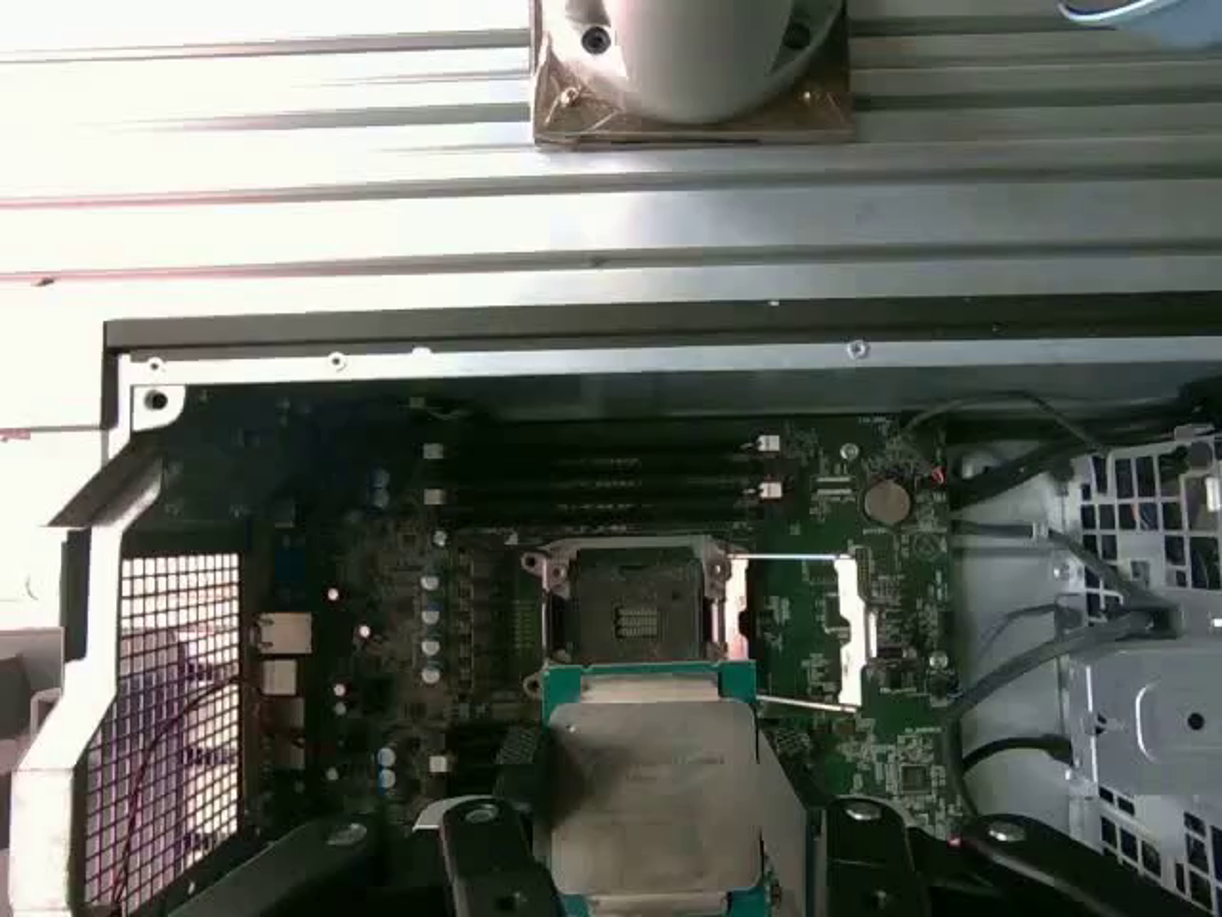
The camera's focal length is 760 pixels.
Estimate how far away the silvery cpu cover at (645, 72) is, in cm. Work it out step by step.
Real span ≈ 15.3 cm
Edge pixels: (533, 72), (846, 72)
Span in the image = 846 − 533 = 313 px
Distance from the camera = focal length × real span ÷ span in the image = 760 × 15.3 ÷ 313 = 37.2 cm
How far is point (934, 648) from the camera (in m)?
0.338
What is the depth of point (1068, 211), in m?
0.360
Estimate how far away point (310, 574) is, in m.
0.343
